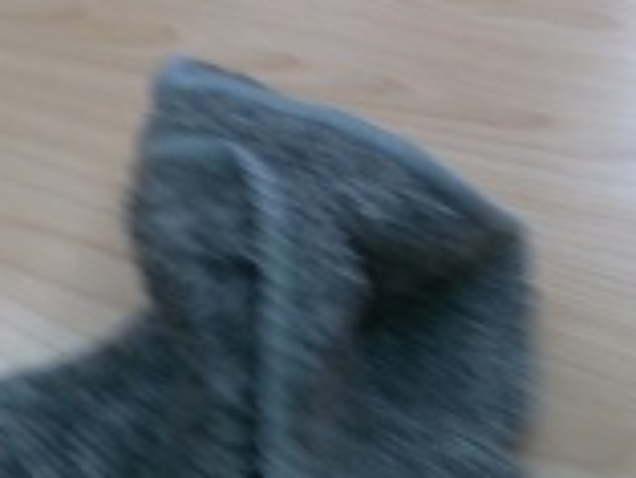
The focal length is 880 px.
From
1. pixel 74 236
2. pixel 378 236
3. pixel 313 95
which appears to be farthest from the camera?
pixel 313 95

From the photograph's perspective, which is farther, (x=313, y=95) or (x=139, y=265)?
(x=313, y=95)

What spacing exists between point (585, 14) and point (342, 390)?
0.592ft

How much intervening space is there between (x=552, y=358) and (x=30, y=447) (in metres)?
0.125

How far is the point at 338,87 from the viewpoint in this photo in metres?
0.291

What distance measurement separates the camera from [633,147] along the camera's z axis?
0.265 m

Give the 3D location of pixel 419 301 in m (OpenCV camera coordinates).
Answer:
(0.025, 0.015, 0.222)

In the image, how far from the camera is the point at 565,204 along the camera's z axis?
251mm

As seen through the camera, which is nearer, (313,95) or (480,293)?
(480,293)

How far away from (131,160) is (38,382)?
8.2cm

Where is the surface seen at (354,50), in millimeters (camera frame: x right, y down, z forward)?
(13, -66, 302)

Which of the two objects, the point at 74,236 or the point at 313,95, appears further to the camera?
the point at 313,95

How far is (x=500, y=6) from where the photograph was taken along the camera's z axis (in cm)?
31.5

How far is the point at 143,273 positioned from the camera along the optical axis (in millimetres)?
230

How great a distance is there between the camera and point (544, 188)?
256 millimetres

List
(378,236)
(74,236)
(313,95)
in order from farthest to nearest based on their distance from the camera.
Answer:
(313,95), (74,236), (378,236)

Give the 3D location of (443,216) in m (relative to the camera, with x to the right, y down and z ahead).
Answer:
(0.031, -0.006, 0.218)

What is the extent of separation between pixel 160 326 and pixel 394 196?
0.066 metres

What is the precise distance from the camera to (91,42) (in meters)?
0.314

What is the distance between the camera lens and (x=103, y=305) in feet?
0.774

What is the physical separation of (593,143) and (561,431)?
97 mm

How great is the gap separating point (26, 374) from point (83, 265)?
37 millimetres

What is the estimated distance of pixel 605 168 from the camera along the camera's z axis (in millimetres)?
259
